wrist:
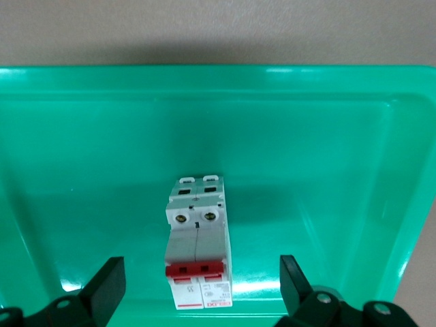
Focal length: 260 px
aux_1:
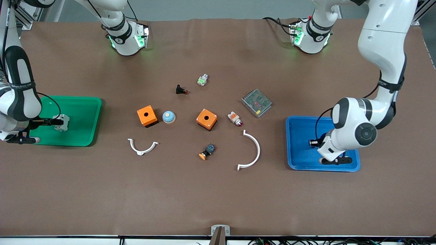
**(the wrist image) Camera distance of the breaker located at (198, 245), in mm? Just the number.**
154

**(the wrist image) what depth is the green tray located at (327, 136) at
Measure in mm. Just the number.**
184

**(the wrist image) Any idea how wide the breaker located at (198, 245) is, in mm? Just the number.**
37

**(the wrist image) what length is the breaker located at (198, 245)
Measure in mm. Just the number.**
86

